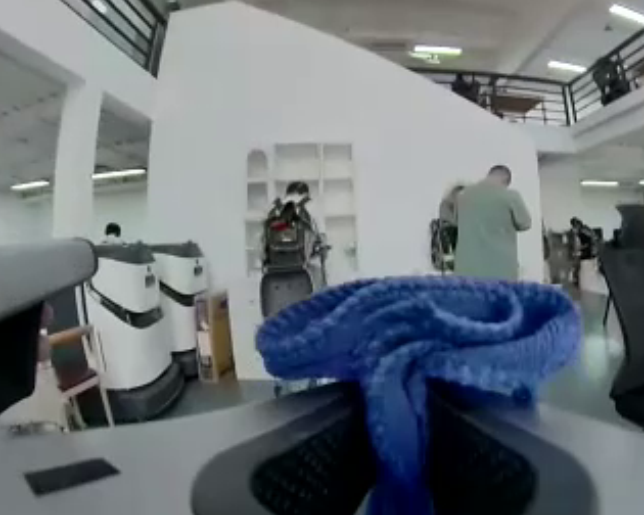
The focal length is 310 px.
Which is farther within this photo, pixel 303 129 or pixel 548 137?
pixel 548 137

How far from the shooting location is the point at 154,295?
2.084m

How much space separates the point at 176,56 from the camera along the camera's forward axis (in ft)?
9.596

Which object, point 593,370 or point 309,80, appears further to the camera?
point 309,80

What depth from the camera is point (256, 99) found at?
9.028ft

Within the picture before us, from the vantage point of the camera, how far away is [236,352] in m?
2.393

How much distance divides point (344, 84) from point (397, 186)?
1.111 metres

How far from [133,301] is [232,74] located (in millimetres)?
2244

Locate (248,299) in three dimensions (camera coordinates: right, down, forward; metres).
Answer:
(-0.548, 0.310, 2.361)

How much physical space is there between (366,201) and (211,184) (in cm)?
139.9

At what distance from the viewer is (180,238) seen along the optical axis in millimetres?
2833

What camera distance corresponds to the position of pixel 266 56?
2.763 meters

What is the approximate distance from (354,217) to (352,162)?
496mm

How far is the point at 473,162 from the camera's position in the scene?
8.553 ft

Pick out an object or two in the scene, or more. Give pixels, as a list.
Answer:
- cloth (405, 346)

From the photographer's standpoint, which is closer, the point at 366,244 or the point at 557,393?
the point at 557,393

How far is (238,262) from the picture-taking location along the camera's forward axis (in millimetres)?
2743

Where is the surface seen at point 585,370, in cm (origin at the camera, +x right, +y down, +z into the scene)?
(190.1, 92.5, 171.8)
